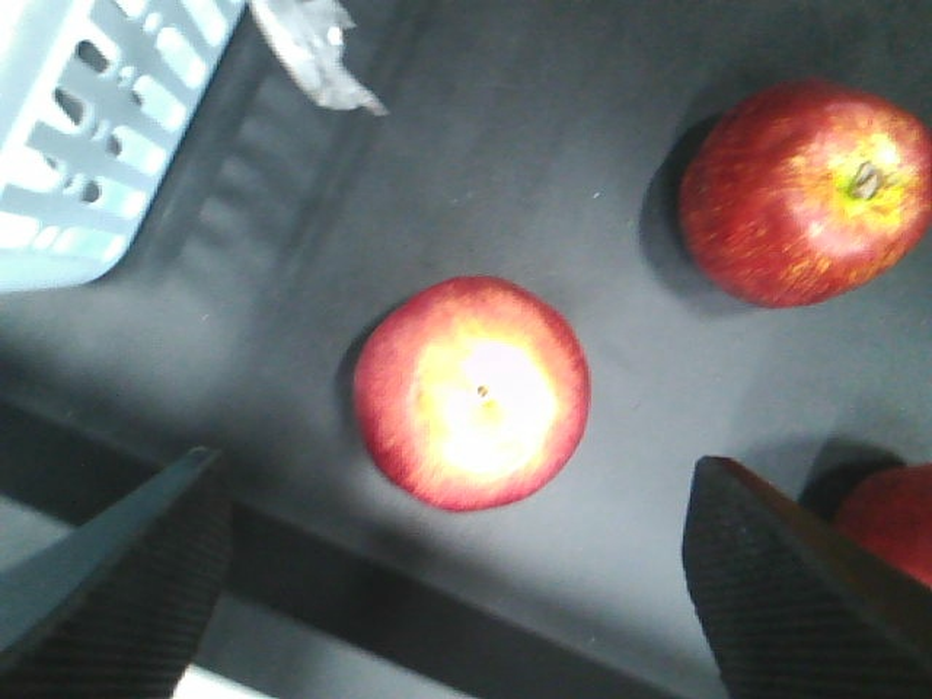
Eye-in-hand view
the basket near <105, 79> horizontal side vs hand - left
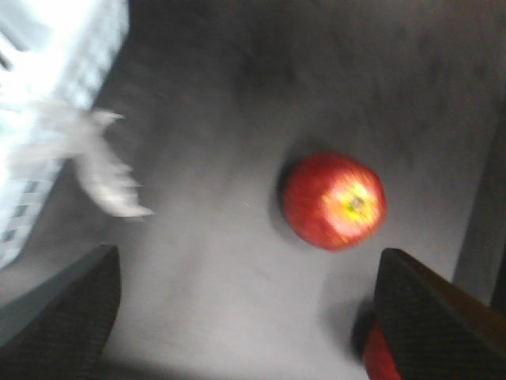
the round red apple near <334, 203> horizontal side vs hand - right
